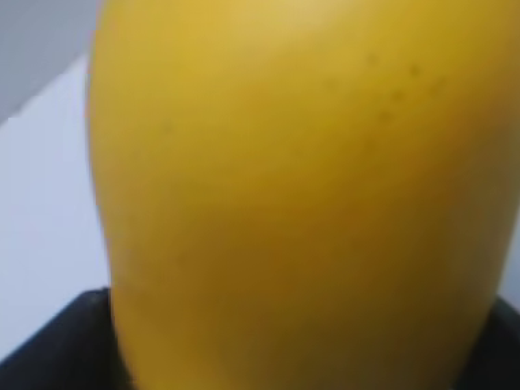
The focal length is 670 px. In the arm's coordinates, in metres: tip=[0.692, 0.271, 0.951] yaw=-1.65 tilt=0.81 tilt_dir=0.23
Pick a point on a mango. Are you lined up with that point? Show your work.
Mango: pixel (326, 158)
Going straight down, the gripper lands at: (286, 357)
Error right in the image ~ 0.021 m
Error up in the image ~ 0.014 m
Image right, in the arm's axes = (cos(yaw), sin(yaw)) = (cos(-1.65), sin(-1.65)) = (-0.079, -0.997)
Image up, in the arm's axes = (-sin(yaw), cos(yaw)) = (0.997, -0.079)
Move = error right * image right + error up * image up = 0.021 * (-0.079, -0.997) + 0.014 * (0.997, -0.079) = (0.012, -0.022) m
Goal = tip + move = (0.692, 0.271) + (0.012, -0.022) = (0.704, 0.249) m
Length of the move = sqrt(0.012**2 + (-0.022)**2) = 0.025 m
Lined up (within 0.02 m)? 0.025 >= 0.02, so no
